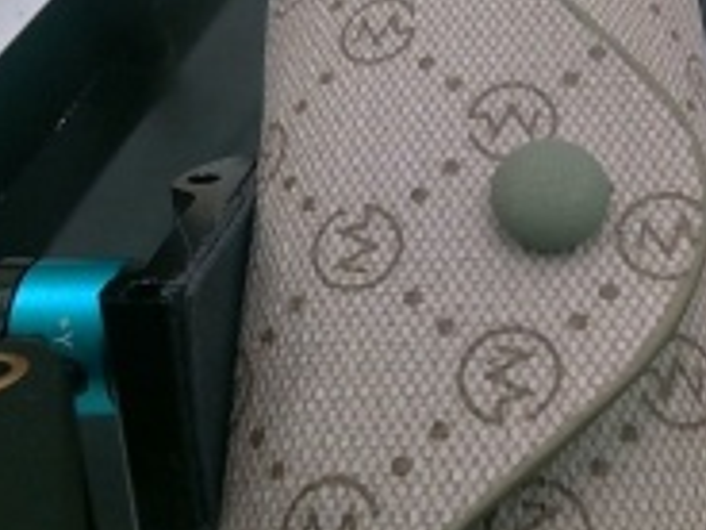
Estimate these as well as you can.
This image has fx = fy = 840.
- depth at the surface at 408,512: 68 mm
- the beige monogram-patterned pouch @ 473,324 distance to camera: 73 mm
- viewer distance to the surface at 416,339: 73 mm
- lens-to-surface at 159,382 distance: 75 mm
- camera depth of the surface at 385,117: 82 mm
